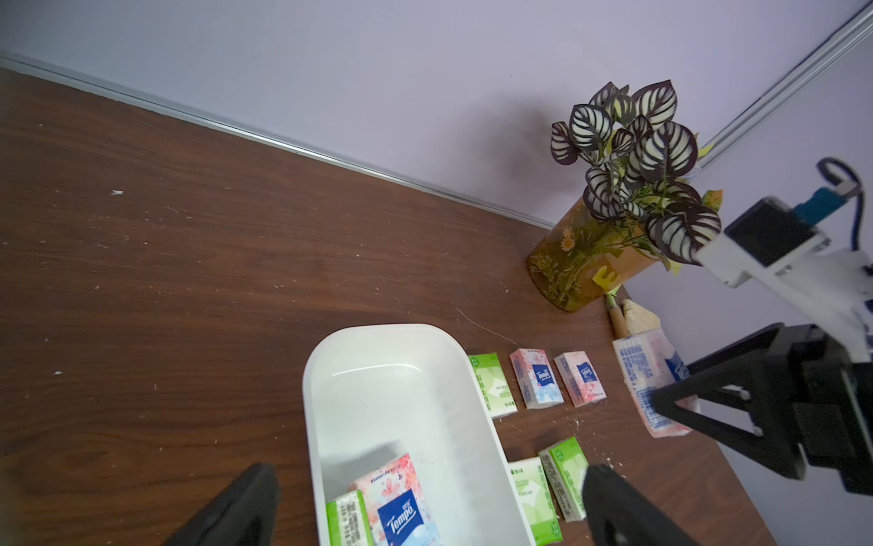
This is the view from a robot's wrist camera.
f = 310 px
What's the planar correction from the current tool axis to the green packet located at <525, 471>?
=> Right: 9.6 cm; down: 22.0 cm.
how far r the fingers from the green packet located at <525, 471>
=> 28.4 cm.
